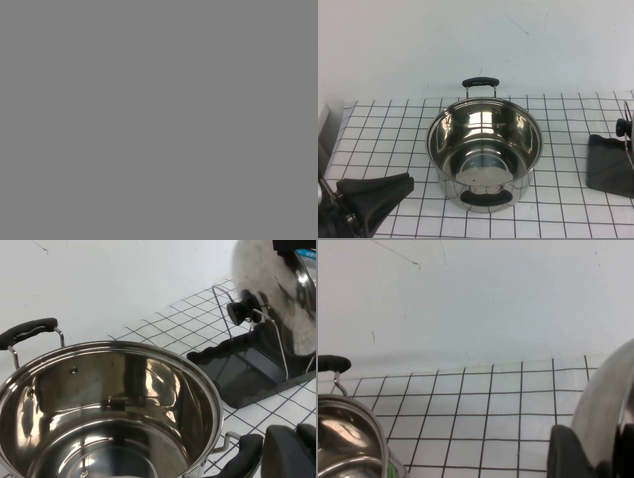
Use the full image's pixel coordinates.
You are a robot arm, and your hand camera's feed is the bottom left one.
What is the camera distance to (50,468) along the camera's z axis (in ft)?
1.388

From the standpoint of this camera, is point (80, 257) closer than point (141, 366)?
No

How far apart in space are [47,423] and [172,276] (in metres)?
0.472

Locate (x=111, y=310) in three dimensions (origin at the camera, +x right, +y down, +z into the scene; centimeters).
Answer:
(-9.1, -9.5, 70.1)

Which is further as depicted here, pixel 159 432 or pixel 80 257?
pixel 80 257

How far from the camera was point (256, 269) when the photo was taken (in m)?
0.552

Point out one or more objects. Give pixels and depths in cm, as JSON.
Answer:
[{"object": "rack", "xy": [261, 332], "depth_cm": 62.9}, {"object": "pot lid", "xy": [284, 291], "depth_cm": 52.1}]

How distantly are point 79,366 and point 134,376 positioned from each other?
7.1 centimetres

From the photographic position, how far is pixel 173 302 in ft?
2.780

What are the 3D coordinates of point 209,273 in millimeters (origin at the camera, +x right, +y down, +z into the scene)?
(131, -214, 905)

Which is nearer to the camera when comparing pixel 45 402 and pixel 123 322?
pixel 45 402

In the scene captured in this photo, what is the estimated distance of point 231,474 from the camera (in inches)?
10.26

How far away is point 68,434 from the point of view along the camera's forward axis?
0.462 m

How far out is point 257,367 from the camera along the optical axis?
0.653 metres

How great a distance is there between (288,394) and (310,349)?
94 millimetres

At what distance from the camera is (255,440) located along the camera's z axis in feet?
0.937

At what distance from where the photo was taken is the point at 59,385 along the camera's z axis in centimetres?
44.2

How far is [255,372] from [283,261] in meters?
0.216
